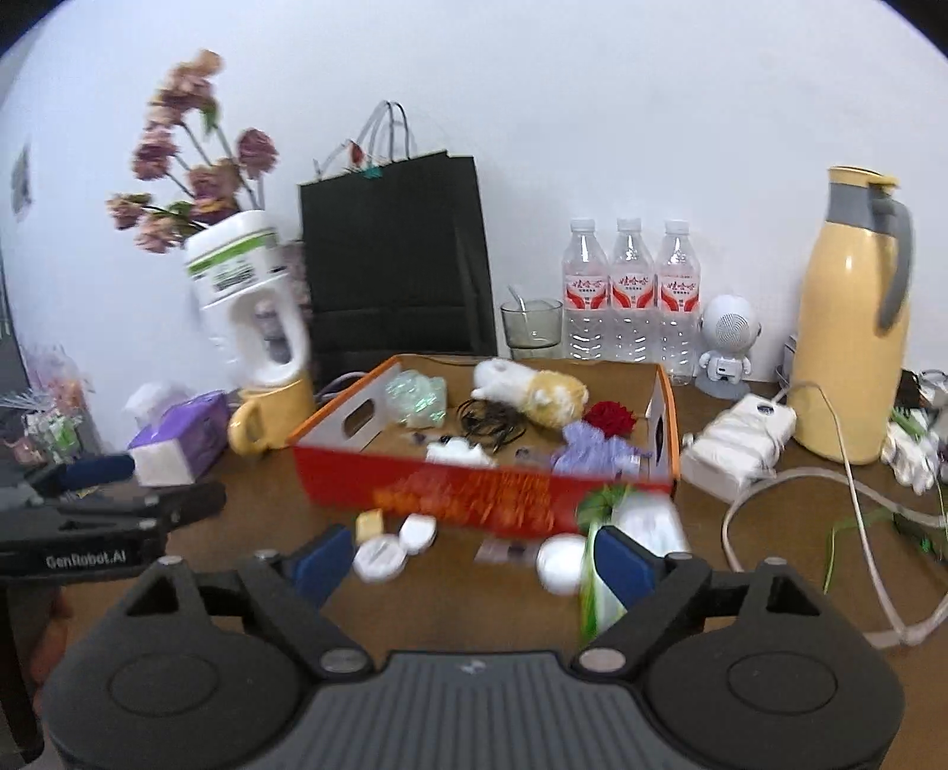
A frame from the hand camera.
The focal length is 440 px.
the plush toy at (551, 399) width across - 5.0 cm
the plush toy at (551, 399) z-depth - 41.1 cm
